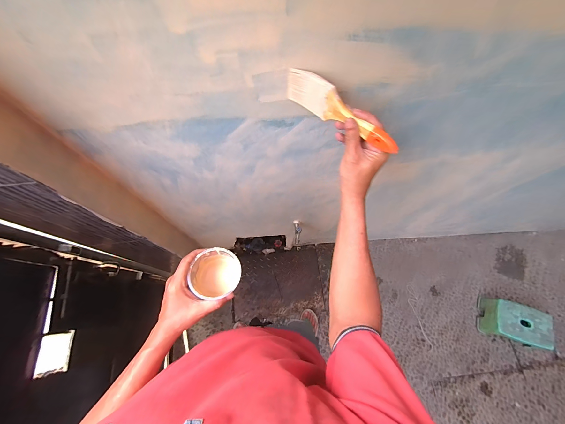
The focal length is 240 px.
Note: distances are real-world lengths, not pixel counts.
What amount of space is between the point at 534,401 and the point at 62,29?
213.8 cm

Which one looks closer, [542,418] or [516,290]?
[542,418]

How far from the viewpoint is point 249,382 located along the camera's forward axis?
0.260m

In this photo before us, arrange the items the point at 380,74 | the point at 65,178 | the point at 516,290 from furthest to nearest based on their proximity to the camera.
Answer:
the point at 516,290, the point at 65,178, the point at 380,74

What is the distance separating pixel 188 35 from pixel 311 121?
26.1 centimetres

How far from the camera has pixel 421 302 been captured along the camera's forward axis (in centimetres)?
139.5

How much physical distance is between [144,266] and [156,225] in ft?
1.101

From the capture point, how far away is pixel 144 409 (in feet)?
0.815

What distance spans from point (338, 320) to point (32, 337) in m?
0.820

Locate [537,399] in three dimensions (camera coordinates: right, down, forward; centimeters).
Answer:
(128.1, 94.0, 119.2)

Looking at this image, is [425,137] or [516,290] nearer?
[425,137]

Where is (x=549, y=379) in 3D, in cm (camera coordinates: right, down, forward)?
(137.2, 86.0, 122.0)

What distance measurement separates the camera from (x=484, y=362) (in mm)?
1269

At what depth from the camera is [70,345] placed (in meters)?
0.745

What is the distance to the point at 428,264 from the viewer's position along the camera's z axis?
1.466 metres

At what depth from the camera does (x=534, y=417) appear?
1.165 meters

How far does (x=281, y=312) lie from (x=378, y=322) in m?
1.097

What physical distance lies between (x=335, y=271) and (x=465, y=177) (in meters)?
0.681

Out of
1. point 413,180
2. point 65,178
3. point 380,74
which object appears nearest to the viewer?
point 380,74

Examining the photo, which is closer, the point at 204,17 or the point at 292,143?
the point at 204,17

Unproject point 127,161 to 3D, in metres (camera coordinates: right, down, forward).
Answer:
(-0.380, -0.125, 0.583)

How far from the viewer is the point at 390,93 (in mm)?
448

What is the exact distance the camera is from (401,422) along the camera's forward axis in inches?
8.82
